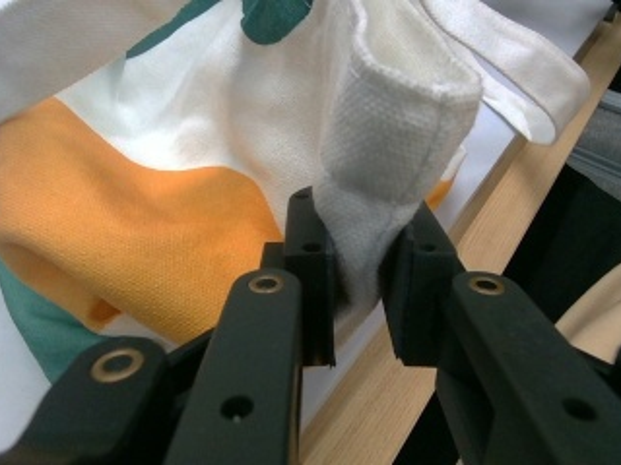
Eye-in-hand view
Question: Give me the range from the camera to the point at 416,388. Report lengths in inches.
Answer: It's 6.7 inches away.

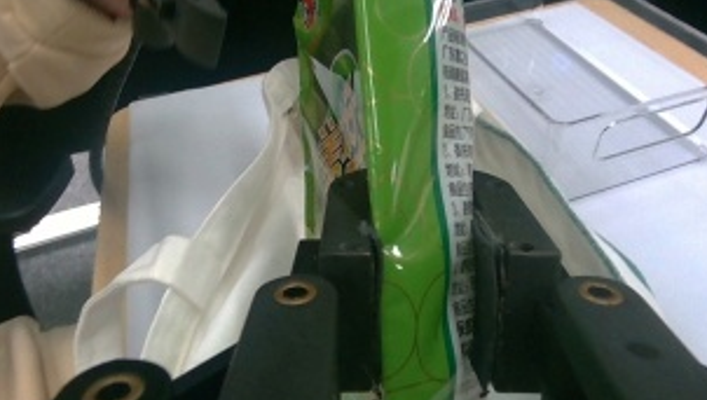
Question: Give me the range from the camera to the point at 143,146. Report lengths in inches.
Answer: It's 18.0 inches away.

